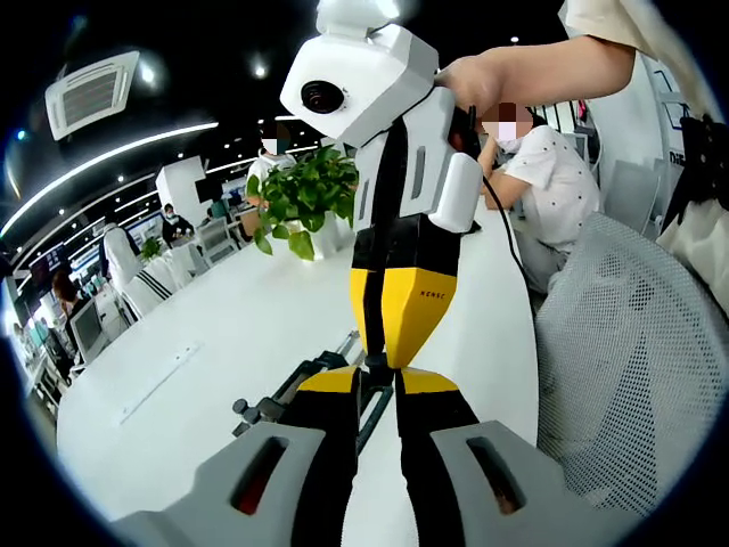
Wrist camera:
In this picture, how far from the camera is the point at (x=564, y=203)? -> 57.6 cm
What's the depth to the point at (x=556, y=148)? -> 51.0 cm
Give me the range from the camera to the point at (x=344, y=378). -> 9.3 cm
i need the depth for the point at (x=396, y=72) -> 7.7 cm
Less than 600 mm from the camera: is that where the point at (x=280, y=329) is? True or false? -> true
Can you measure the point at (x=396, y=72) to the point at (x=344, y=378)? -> 13.2 cm
